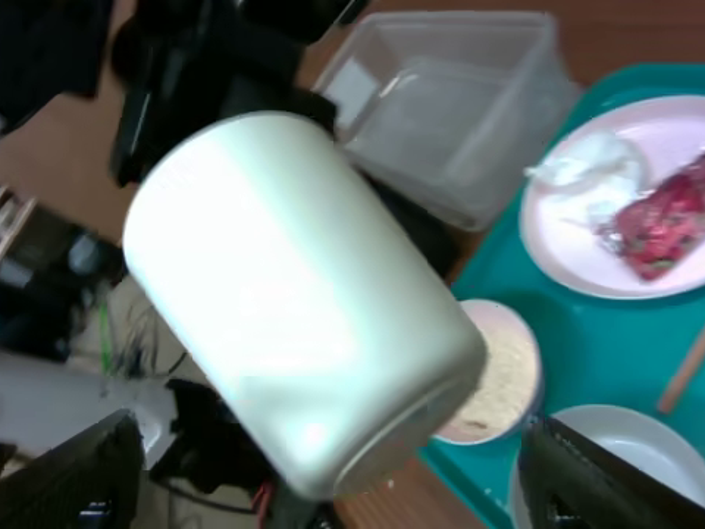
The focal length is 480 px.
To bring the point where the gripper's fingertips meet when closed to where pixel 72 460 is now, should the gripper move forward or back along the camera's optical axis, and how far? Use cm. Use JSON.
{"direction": "back", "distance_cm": 2.5}

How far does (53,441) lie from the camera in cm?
36.3

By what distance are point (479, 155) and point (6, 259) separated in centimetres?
385.5

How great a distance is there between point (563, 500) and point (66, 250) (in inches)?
157.93

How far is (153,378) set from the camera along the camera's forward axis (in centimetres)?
43.8

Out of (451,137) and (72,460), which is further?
(451,137)

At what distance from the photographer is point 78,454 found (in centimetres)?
7.2

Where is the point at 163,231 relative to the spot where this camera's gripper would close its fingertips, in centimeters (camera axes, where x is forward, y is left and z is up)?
(1.7, 4.0, 4.2)

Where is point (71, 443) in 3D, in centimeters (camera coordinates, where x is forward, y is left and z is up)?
(7.5, 4.6, -2.9)

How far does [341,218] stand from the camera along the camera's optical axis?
0.359ft

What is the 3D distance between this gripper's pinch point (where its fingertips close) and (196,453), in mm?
384

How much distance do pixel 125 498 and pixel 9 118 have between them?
0.225 meters

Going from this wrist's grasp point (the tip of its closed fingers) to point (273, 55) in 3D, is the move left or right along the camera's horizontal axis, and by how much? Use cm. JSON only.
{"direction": "left", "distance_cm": 2.9}

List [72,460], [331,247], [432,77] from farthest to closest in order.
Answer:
[432,77]
[331,247]
[72,460]

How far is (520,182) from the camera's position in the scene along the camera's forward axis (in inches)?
19.32

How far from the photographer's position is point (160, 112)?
19.3 centimetres

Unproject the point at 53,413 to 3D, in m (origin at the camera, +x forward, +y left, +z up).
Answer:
(0.356, 0.232, -0.116)

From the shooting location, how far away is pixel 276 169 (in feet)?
0.365

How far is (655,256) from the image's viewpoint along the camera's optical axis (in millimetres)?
371

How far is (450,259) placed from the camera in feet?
1.656

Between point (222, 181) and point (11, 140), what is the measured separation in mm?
842

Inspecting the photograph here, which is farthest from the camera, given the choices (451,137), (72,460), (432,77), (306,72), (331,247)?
(306,72)

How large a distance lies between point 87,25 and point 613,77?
45.2 centimetres

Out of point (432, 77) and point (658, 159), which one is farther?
point (432, 77)

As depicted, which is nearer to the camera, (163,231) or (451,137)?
(163,231)

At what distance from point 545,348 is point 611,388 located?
0.191 feet

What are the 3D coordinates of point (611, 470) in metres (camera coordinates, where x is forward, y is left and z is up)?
(0.070, -0.037, -0.030)
